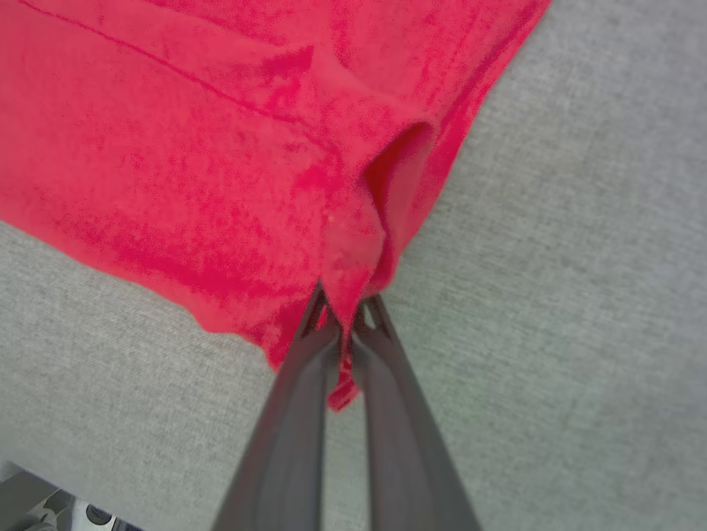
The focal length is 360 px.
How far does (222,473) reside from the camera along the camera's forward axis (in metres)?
0.127

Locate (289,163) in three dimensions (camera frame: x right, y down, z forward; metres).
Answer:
(-0.019, -0.030, 0.105)

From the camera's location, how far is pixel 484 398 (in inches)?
4.50

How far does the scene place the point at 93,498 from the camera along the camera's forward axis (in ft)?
0.473

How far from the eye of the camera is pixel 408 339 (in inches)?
4.43

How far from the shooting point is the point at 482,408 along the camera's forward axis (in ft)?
0.377

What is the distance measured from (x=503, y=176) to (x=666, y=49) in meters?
0.061

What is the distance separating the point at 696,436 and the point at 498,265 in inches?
3.37

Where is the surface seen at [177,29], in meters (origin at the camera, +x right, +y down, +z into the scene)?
(-0.051, -0.068, 0.100)

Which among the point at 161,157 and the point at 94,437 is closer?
the point at 161,157

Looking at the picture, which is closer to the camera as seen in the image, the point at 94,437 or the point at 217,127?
the point at 217,127

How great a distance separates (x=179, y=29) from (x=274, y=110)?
0.036 m

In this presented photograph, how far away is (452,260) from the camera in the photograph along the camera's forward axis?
0.357 feet

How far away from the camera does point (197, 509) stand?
0.438ft

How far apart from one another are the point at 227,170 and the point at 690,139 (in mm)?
137

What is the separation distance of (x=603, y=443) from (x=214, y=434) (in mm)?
128

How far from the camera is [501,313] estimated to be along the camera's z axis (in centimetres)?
11.0

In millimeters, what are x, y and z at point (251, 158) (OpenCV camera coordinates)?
(-31, -32, 106)

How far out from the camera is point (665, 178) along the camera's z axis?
0.105 metres

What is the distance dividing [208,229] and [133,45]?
0.195 feet
